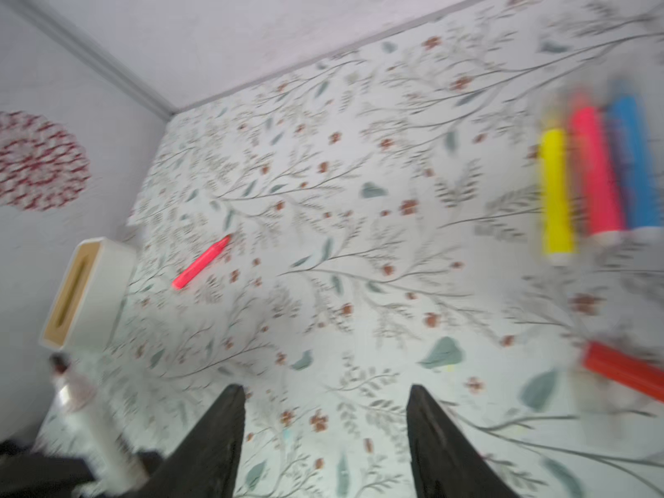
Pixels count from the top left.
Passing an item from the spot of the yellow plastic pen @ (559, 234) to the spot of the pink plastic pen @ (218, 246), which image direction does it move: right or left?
left
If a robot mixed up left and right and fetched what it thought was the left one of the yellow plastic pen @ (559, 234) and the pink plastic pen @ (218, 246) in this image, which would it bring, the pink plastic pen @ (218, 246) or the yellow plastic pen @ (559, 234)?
the yellow plastic pen
